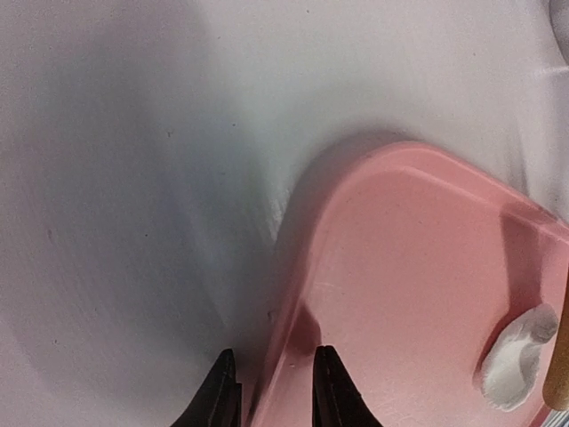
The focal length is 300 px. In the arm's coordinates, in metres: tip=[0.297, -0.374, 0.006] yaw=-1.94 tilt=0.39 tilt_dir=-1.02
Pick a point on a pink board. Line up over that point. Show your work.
Pink board: pixel (421, 253)
Spot straight below the gripper: (277, 359)
Error right in the picture ≈ 0.053 m
Error up in the picture ≈ 0.034 m
Picture right, in the arm's axes = (cos(yaw), sin(yaw)) = (cos(-1.94), sin(-1.94)) = (-0.361, -0.933)
Picture up, in the arm's axes = (-sin(yaw), cos(yaw)) = (0.933, -0.361)
Move = error right * picture right + error up * picture up = 0.053 * (-0.361, -0.933) + 0.034 * (0.933, -0.361) = (0.013, -0.062) m
Target = tip + move = (0.297, -0.374) + (0.013, -0.062) = (0.310, -0.436) m
Length of the move = sqrt(0.013^2 + (-0.062)^2) = 0.063 m
Lined up already (within 0.02 m)? 0.063 >= 0.02, so no
